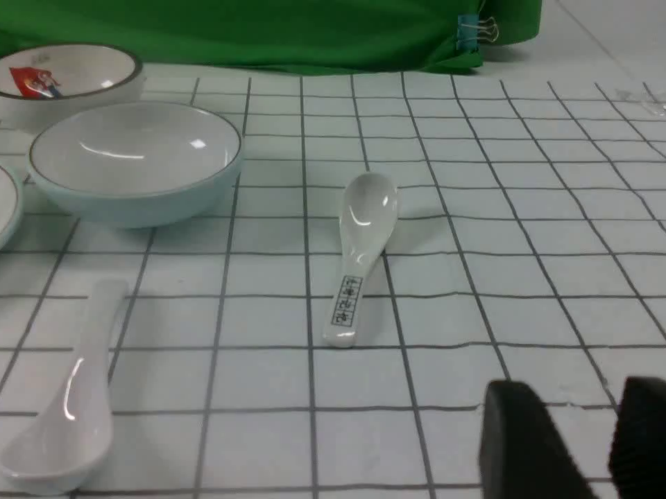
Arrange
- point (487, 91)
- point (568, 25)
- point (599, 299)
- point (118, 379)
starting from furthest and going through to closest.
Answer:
point (568, 25) → point (487, 91) → point (599, 299) → point (118, 379)

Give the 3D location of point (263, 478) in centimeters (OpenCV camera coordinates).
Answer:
(-2.9, 9.4, 25.7)

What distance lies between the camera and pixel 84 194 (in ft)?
1.125

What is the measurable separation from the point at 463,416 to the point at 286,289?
12.3cm

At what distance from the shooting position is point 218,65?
62.2cm

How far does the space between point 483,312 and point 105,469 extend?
0.202 meters

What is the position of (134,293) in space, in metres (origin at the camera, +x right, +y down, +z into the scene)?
(-0.109, 0.024, 0.349)

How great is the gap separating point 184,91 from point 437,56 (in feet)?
0.813

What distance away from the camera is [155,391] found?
0.293 meters

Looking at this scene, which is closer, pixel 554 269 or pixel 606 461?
pixel 606 461

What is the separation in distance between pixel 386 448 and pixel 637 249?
8.89 inches

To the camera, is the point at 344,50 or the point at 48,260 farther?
the point at 344,50

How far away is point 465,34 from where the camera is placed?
0.616 m

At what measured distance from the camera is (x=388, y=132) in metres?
0.521

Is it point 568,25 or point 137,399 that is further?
point 568,25

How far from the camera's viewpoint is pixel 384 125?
20.88 inches

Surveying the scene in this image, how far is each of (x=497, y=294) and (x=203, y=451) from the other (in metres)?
0.183

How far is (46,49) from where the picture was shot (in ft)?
1.661

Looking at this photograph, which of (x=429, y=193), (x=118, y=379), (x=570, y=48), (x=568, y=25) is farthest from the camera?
(x=568, y=25)

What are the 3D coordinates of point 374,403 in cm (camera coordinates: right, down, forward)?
(1.9, 7.1, 29.0)

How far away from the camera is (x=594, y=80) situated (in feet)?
2.055

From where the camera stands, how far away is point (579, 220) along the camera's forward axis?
420 mm

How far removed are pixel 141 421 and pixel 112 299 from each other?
8.6cm
